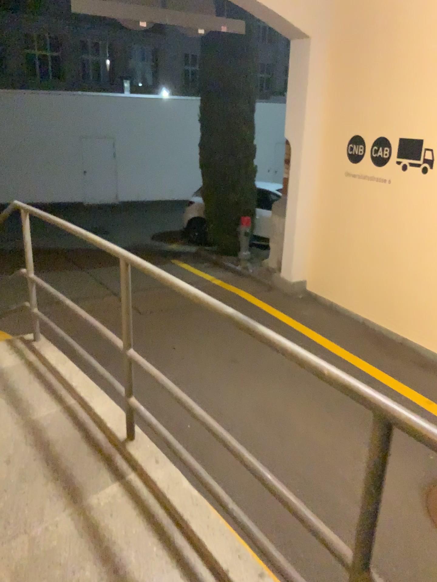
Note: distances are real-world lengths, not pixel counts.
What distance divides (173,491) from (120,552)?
35cm

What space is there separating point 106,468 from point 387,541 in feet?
6.33

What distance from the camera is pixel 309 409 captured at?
4.18 m

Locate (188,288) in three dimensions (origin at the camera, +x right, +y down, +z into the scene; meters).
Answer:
(-0.09, 0.01, 1.59)

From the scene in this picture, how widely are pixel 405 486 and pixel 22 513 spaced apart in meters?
2.69

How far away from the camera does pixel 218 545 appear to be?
1.77m

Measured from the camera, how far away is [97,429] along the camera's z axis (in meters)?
2.40

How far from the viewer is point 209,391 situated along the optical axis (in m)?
4.54

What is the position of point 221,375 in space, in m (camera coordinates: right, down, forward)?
(0.03, 0.88, 4.76)

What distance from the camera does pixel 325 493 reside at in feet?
10.6

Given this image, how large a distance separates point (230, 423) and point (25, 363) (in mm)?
1787

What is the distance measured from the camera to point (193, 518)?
6.23 ft

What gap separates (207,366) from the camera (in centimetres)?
492

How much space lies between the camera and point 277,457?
363 cm

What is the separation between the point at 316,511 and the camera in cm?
304

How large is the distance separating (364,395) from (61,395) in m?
2.05

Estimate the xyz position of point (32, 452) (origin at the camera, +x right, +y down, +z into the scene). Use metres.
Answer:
(-0.85, 0.77, 2.23)
